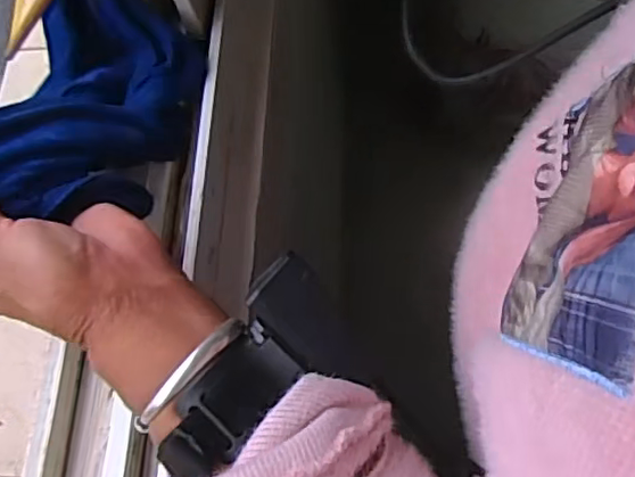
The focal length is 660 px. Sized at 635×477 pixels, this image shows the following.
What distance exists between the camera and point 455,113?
3.766ft

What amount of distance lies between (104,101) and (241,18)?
0.118m

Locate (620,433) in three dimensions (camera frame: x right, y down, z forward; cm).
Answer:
(6.6, 4.2, 14.3)

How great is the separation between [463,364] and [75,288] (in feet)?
0.646

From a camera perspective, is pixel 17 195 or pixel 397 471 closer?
pixel 397 471

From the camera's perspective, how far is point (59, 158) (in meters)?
0.346

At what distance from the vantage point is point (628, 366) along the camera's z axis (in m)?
0.144

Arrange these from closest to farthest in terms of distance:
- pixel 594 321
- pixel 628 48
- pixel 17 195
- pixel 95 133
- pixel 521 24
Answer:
pixel 594 321 < pixel 628 48 < pixel 17 195 < pixel 95 133 < pixel 521 24

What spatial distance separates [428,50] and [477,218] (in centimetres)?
78.1

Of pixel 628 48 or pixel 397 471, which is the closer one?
pixel 628 48

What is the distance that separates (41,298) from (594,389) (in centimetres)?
22.2

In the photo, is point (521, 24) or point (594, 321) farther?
point (521, 24)

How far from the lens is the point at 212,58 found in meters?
0.437

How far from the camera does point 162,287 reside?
0.301 m

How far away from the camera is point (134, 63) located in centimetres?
42.2

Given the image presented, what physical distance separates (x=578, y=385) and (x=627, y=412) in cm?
2.4

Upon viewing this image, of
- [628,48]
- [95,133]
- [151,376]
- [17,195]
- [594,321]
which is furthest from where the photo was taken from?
[95,133]

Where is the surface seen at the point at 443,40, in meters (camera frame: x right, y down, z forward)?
(0.206, -0.324, 1.039)

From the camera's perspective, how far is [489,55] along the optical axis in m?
1.030

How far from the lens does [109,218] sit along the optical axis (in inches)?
12.90

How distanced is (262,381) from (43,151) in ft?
0.546

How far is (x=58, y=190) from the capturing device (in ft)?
1.111

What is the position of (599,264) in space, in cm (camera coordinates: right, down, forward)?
(7.4, 0.7, 16.9)
